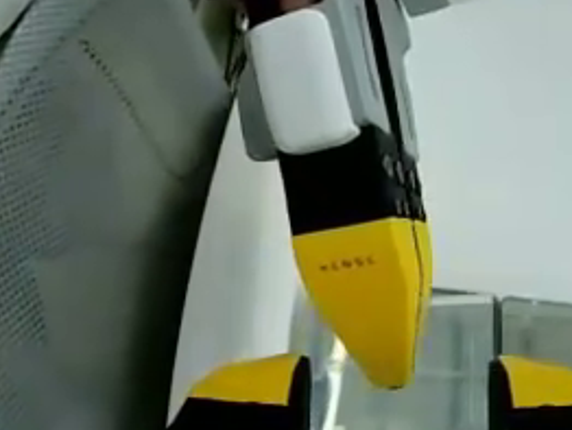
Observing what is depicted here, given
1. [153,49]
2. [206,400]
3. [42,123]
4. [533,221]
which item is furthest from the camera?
[533,221]

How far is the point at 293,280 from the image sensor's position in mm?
307

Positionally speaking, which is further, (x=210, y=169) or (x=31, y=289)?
(x=210, y=169)

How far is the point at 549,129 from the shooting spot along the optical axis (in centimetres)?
38.7

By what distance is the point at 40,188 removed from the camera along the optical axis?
0.731 ft

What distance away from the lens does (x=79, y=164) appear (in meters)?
0.246

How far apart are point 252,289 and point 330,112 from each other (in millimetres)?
216

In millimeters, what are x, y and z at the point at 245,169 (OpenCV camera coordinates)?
(-29, -32, 329)

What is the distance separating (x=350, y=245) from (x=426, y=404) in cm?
23.1

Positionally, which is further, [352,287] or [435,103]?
[435,103]

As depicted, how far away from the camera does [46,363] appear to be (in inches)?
9.03

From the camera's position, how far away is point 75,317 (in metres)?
0.252

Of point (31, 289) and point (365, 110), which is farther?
point (31, 289)

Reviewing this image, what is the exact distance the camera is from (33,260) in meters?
0.225

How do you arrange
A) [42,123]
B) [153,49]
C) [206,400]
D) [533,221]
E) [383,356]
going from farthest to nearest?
1. [533,221]
2. [153,49]
3. [42,123]
4. [383,356]
5. [206,400]

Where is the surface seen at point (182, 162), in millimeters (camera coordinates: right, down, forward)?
(-77, -36, 333)

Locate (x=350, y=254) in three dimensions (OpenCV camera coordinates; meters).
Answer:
(0.015, 0.009, 0.105)

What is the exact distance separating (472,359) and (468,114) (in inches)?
8.40

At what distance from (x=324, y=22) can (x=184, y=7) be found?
0.211 meters

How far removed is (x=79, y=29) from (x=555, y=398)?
0.811 feet

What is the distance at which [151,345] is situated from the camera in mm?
296

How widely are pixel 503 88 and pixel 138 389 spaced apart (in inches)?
15.88

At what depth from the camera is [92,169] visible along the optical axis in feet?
0.840
